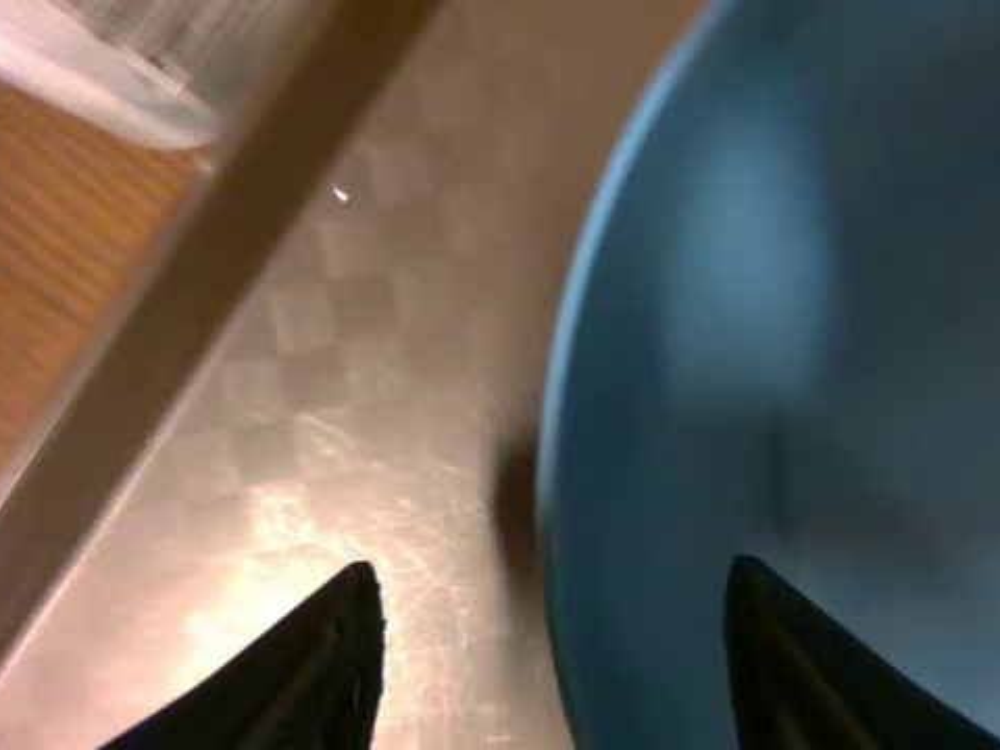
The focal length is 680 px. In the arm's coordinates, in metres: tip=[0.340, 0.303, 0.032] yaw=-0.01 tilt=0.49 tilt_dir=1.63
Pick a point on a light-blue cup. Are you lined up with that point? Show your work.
Light-blue cup: pixel (880, 378)
Going straight down, the gripper lands at: (545, 561)
Offset right in the picture ~ 0.064 m
Offset up in the picture ~ 0.037 m
Picture right, in the arm's axes = (cos(yaw), sin(yaw)) = (cos(-0.01), sin(-0.01)) = (1.000, -0.010)
Picture up, in the arm's axes = (-sin(yaw), cos(yaw)) = (0.010, 1.000)
Move = offset right * picture right + offset up * picture up = 0.064 * (1.000, -0.010) + 0.037 * (0.010, 1.000) = (0.064, 0.036) m
Target = tip + move = (0.340, 0.303) + (0.064, 0.036) = (0.404, 0.339) m
Distance to move = sqrt(0.064**2 + 0.036**2) = 0.073 m
Lined up (within 0.02 m)? 0.073 >= 0.02, so no
